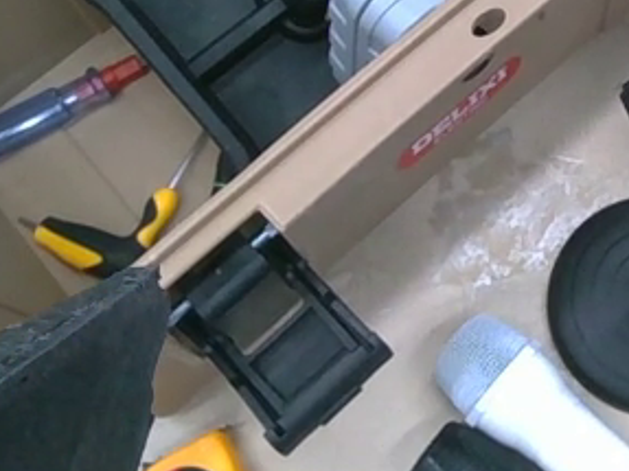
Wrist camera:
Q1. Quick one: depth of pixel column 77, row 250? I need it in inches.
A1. 19.8 inches

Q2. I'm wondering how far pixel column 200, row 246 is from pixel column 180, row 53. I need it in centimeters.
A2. 18.9 centimeters

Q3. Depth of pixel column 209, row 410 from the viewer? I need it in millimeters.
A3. 490 millimeters

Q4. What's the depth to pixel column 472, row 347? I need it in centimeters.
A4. 43.2 centimeters

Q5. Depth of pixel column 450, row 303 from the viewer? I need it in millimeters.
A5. 481 millimeters

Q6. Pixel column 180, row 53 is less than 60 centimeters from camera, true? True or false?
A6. true

